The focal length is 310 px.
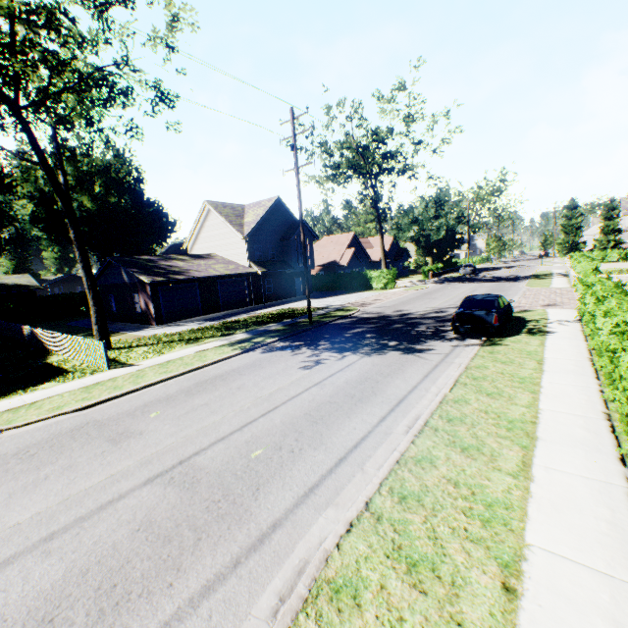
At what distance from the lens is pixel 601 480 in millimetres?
4734

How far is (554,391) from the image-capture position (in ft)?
25.3

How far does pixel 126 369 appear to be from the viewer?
12.9 metres

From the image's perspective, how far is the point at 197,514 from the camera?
4887 millimetres

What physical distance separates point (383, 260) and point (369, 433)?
32.5 m

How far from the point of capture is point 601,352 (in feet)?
28.8

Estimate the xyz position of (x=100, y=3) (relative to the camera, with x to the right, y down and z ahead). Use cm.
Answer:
(-829, -1206, 1220)

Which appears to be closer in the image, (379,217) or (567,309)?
(567,309)

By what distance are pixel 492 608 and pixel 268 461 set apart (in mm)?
3953

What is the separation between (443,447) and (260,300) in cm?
2871

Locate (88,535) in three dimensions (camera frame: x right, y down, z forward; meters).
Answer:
(-3.34, 3.28, 4.65)

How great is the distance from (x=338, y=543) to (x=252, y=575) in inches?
43.6

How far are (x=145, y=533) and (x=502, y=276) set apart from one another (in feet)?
151

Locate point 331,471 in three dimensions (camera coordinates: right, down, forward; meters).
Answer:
(0.31, 2.83, 5.64)

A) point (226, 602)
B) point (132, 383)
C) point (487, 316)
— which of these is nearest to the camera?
point (226, 602)

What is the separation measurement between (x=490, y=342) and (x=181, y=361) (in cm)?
1251

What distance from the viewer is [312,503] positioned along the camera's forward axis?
491 cm

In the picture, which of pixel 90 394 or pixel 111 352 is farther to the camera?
pixel 111 352

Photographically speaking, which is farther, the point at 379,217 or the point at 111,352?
the point at 379,217

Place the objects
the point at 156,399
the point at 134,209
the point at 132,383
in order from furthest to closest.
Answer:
the point at 134,209 > the point at 132,383 > the point at 156,399

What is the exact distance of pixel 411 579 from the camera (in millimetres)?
3521

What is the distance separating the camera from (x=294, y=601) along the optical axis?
3393mm

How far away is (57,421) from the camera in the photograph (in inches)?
341
